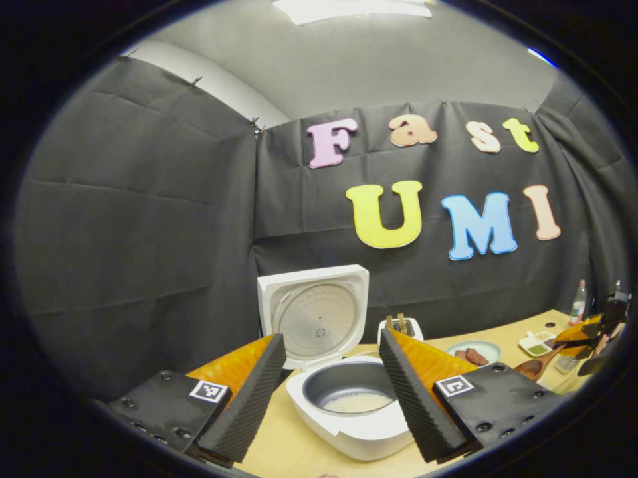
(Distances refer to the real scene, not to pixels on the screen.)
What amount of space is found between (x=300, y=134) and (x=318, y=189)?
50.0cm

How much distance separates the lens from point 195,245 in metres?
0.818

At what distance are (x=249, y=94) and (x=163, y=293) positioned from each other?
9.777 ft

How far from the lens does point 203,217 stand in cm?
87.9

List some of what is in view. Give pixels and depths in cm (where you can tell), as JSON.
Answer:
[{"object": "rice cooker", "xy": [346, 398], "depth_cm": 39.7}, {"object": "wooden spoon", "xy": [531, 367]}, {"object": "chopstick holder", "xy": [399, 328]}]

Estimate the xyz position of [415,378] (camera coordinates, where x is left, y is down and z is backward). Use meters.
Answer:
(-0.046, 0.077, -0.073)

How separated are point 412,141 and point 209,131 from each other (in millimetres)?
1090

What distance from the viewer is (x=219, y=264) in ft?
3.064

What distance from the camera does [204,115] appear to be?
0.854 metres

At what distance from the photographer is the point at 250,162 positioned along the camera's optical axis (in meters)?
1.258

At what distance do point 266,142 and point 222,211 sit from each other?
0.683m

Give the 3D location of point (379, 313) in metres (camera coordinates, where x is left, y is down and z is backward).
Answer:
(-0.278, 0.392, -0.894)

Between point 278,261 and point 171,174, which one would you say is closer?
point 171,174

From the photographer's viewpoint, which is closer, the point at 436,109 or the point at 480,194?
the point at 480,194

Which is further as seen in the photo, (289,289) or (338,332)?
(338,332)

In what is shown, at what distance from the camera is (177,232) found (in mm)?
733

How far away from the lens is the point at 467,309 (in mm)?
731

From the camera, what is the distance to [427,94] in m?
1.969
